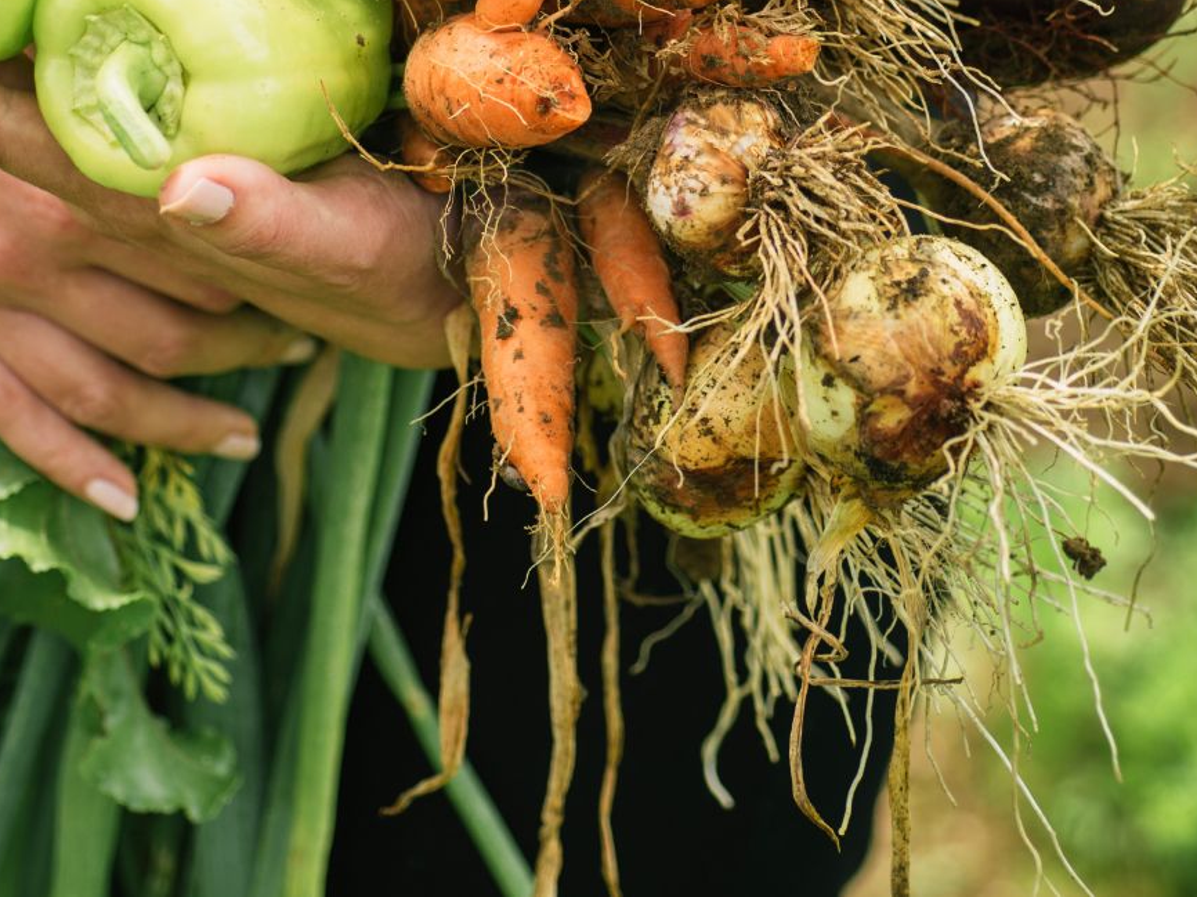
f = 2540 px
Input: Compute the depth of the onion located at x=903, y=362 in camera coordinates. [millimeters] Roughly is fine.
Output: 577 millimetres.
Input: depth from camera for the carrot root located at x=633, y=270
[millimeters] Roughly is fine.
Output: 628 millimetres.
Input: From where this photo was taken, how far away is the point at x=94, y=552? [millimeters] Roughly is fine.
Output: 677 millimetres.
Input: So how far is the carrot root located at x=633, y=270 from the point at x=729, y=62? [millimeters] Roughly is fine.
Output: 61 millimetres.
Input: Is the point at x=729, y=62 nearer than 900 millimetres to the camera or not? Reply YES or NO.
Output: YES.
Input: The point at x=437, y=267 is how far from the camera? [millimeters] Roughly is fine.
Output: 632 millimetres.
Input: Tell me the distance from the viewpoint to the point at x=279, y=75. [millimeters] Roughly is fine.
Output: 586 millimetres.
